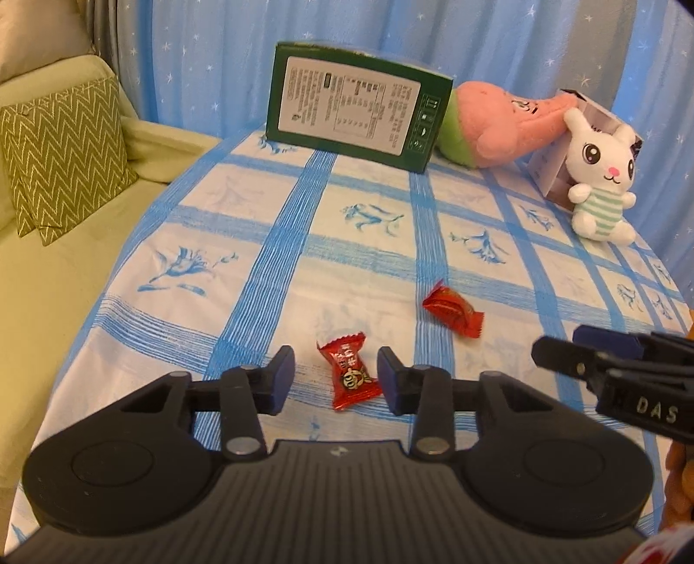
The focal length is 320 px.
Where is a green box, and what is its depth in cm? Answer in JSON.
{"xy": [358, 104], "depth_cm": 33.2}
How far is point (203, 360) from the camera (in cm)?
16.6
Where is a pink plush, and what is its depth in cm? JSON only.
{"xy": [502, 126], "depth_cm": 36.4}
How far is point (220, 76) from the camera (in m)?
0.78
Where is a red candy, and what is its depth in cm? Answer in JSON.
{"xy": [352, 384], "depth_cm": 16.3}
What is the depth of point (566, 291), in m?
0.27
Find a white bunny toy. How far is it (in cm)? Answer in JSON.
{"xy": [598, 159], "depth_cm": 30.9}
